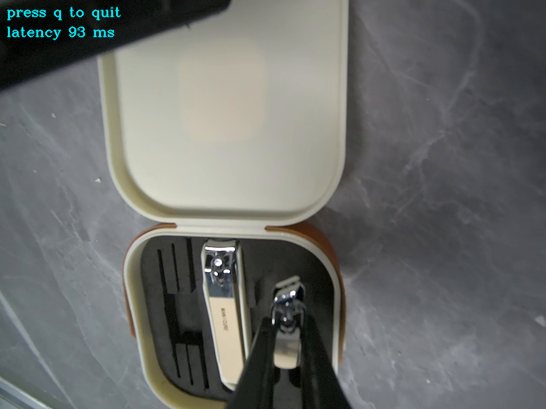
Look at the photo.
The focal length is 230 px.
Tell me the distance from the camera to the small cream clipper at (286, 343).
3.4 inches

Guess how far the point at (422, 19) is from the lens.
3.5 inches

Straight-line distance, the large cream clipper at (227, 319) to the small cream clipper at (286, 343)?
1.6 inches

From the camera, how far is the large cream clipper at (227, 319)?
4.5 inches

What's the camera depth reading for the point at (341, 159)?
4.0 inches

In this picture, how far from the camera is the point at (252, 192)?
4.4 inches

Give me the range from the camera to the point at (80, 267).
5.6 inches

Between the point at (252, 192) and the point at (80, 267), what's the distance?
4.7 inches

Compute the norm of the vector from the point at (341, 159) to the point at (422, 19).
2.3 inches

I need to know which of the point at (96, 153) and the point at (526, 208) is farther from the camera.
the point at (96, 153)

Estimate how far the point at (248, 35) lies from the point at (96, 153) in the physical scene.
3.8 inches

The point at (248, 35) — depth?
3.8 inches

